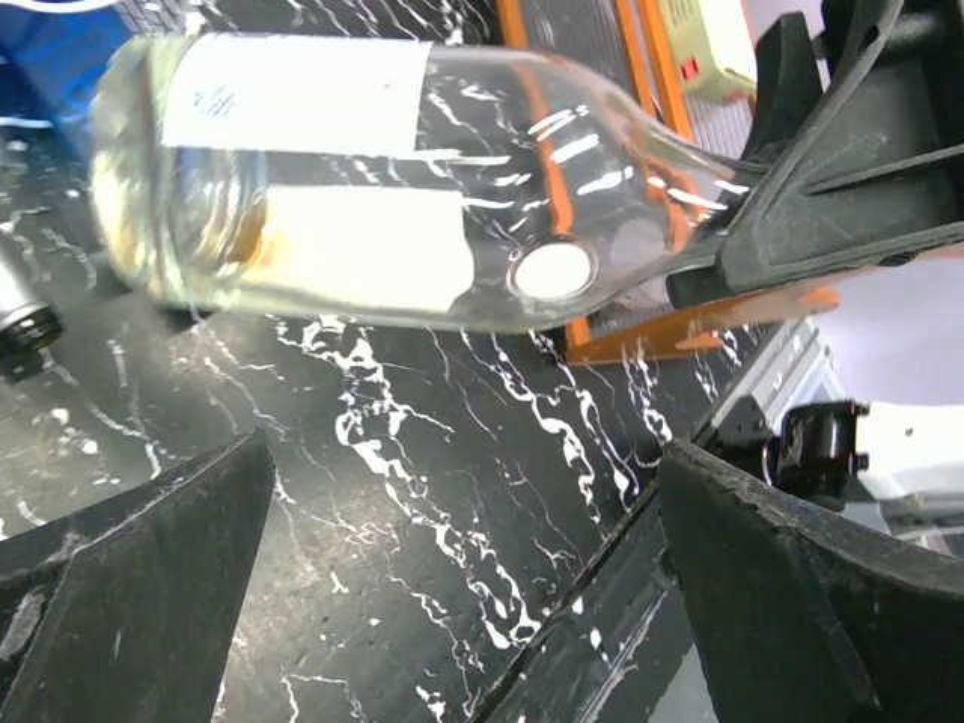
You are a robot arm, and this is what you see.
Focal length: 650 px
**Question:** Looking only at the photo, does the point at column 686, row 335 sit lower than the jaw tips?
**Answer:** no

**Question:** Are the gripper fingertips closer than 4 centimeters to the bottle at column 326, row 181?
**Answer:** no

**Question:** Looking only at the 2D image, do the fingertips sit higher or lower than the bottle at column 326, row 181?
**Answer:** lower

